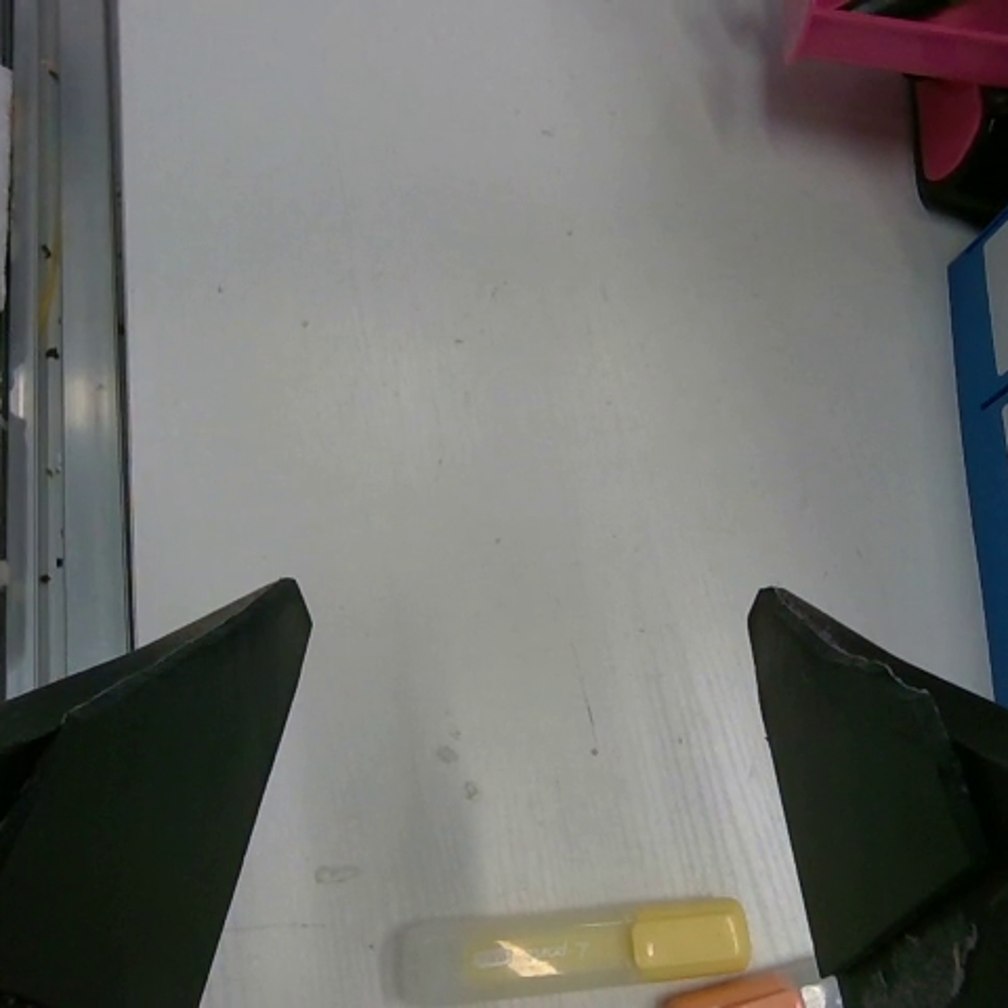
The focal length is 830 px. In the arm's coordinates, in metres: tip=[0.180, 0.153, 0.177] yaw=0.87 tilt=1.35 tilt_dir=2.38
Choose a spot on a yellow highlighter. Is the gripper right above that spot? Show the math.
Yellow highlighter: pixel (582, 950)
Spot straight below the gripper: (419, 756)
Gap right in the image ≈ 0.057 m
Gap up in the image ≈ -0.061 m
Image right, in the arm's axes = (cos(yaw), sin(yaw)) = (cos(0.87), sin(0.87)) = (0.645, 0.764)
Image up, in the arm's axes = (-sin(yaw), cos(yaw)) = (-0.764, 0.645)
Move = gap right × image right + gap up × image up = 0.057 × (0.645, 0.764) + (-0.061) × (-0.764, 0.645) = (0.083, 0.004) m
Goal = tip + move = (0.180, 0.153) + (0.083, 0.004) = (0.263, 0.157) m
Length of the move = √(0.083² + 0.004²) = 0.083 m
Lined up (within 0.02 m)? 0.083 ≥ 0.02, so no
